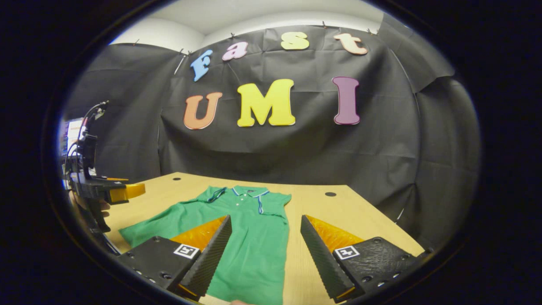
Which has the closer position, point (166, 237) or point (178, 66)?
point (166, 237)

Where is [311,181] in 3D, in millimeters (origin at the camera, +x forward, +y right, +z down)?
(742, 224, 182)

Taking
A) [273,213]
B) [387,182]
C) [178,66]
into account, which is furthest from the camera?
[178,66]

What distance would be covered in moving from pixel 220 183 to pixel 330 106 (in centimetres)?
74.2

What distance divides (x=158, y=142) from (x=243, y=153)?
737 millimetres

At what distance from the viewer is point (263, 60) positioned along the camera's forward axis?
0.77m

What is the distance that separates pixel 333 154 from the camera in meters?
0.69

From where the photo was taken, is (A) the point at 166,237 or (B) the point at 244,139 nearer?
(A) the point at 166,237

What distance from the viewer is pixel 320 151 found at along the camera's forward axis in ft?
2.35

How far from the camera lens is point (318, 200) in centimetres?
52.6

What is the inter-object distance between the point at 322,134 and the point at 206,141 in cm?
69.3

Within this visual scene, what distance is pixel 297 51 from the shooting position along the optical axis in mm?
709

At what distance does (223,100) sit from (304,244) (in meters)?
0.96

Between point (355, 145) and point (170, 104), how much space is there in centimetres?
134.9

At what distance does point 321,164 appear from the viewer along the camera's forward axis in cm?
71.9

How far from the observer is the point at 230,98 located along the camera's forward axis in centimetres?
83.5

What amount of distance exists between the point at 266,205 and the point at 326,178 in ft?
1.31

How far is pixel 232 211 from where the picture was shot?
439 mm

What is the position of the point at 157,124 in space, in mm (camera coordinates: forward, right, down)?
(836, -899, -258)

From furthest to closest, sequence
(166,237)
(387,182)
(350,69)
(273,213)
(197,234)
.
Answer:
(350,69)
(387,182)
(273,213)
(166,237)
(197,234)

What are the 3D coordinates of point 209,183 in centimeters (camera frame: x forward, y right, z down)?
(69.7, -33.1, 18.7)

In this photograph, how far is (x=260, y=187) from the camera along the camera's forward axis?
662mm

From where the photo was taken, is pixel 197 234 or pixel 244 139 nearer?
pixel 197 234
